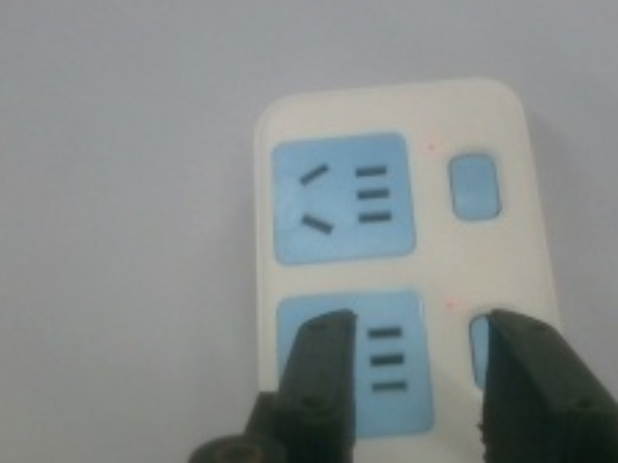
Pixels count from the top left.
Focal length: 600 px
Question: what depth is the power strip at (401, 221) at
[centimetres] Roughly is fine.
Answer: Approximately 15 cm.

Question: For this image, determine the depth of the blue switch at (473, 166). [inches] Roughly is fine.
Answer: Approximately 6 in.

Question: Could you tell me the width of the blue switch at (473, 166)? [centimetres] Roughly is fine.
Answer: Approximately 1 cm.

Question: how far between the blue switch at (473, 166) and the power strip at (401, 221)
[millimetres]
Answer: Approximately 24 mm.

